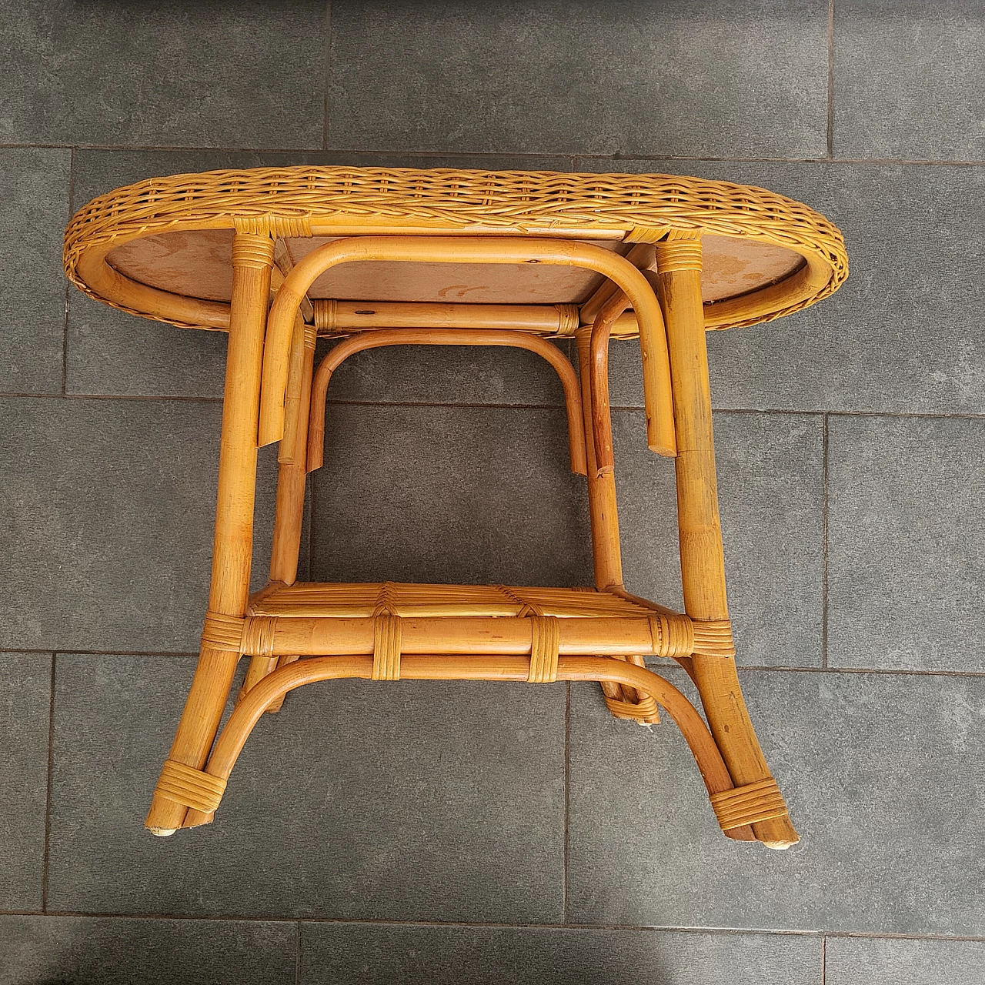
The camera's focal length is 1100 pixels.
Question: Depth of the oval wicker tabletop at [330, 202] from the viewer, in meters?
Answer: 0.995

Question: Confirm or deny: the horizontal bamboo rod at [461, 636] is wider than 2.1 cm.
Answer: Yes.

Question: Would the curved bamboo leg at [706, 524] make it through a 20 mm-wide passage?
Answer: No.

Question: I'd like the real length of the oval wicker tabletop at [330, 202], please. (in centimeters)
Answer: 71.5

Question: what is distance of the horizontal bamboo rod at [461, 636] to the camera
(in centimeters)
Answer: 100.4

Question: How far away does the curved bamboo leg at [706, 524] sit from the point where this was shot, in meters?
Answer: 1.043

